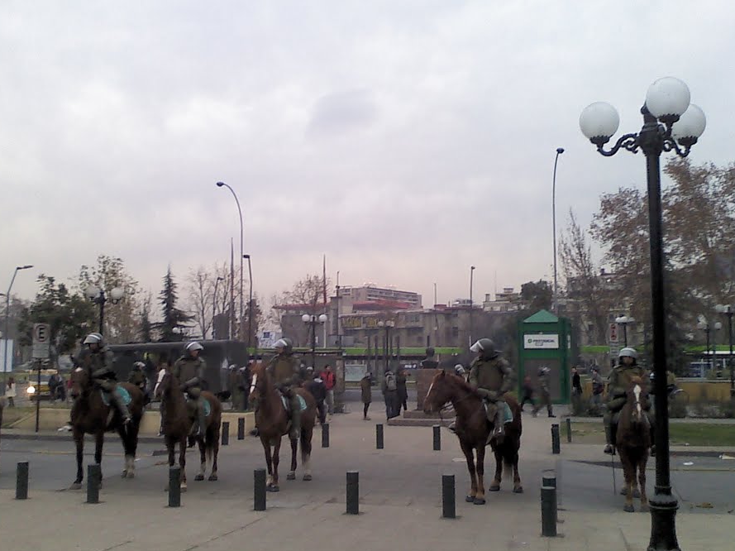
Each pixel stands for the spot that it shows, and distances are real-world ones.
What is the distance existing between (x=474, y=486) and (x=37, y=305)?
3037cm

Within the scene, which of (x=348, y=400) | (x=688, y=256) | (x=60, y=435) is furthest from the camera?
(x=688, y=256)

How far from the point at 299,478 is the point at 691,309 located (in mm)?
42461

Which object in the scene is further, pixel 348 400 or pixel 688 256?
pixel 688 256

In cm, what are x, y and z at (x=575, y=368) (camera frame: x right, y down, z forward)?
(972, 434, 3845)

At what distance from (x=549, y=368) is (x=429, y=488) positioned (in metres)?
21.5

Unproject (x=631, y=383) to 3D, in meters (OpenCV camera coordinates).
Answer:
(4.17, 1.71, 13.05)

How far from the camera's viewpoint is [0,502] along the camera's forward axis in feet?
45.0

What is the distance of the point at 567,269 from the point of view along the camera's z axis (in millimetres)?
62696

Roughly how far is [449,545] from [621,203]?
48.9 metres

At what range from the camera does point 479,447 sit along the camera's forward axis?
13562 mm

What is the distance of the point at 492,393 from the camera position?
538 inches

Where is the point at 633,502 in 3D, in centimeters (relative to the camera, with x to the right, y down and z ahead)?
(433, 370, 1346)

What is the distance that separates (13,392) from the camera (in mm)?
49131

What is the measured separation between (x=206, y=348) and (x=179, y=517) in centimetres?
2470

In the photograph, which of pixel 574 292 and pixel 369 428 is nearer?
pixel 369 428

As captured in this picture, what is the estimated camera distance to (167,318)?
57.2 m

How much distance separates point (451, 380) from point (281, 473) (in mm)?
5439

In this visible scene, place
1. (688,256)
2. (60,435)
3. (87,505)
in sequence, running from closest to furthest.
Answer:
(87,505), (60,435), (688,256)

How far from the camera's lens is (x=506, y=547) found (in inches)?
398

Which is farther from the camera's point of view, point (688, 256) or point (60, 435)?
point (688, 256)

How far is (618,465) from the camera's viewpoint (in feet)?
61.6

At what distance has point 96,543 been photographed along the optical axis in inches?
411
